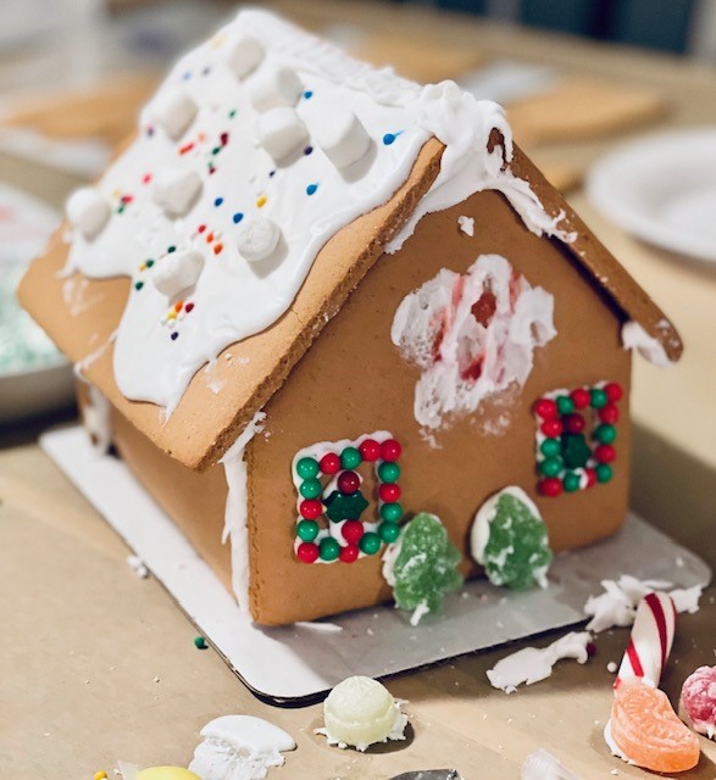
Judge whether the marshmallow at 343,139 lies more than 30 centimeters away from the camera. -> Yes
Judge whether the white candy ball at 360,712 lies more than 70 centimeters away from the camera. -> No
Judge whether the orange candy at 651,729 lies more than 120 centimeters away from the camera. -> No
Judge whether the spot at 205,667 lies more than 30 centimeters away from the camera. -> Yes
